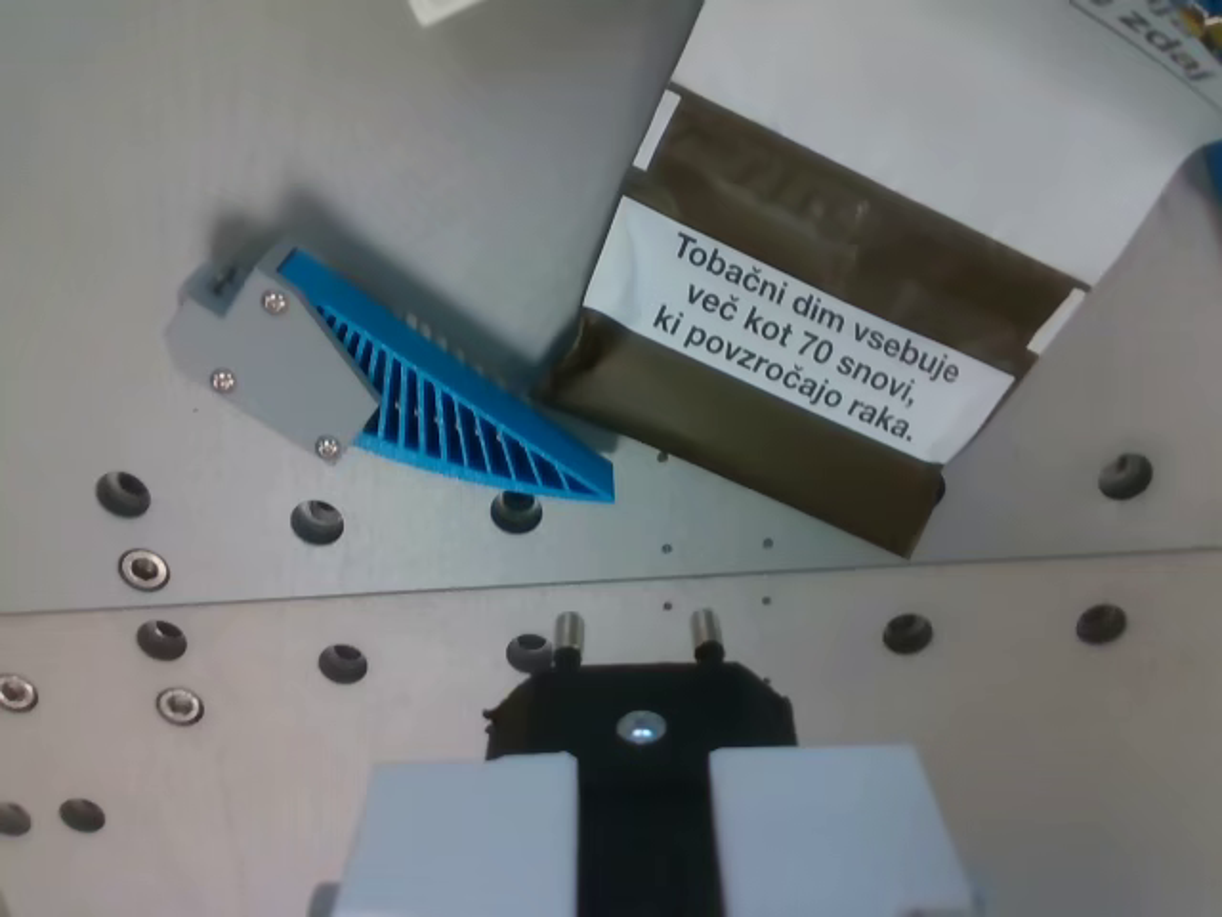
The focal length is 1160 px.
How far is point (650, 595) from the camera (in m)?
0.427
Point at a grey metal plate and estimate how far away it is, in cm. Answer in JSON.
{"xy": [447, 161], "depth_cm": 35.6}
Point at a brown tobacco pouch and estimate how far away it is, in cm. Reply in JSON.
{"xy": [804, 333], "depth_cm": 36.9}
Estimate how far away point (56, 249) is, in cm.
36.6
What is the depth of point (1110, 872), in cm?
49.4
